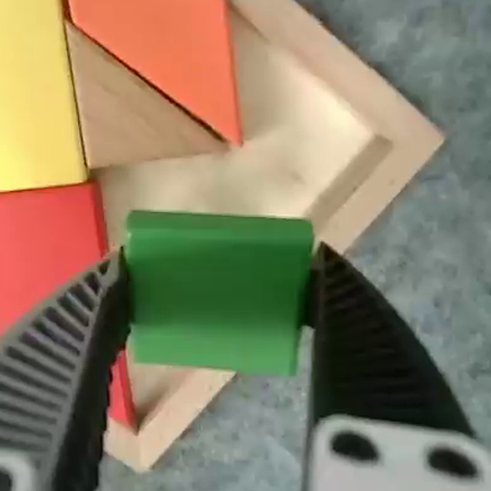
check: width of the green square near (x=217, y=308) < 7 centimeters? (yes/no) -> yes
Roughly how far is the green square near (x=217, y=308) from the tray near (x=409, y=135) in the actual scene? -> about 6.2 centimeters
Checking: how far is the tray near (x=409, y=135) from my camera right now? -> about 13.3 centimeters
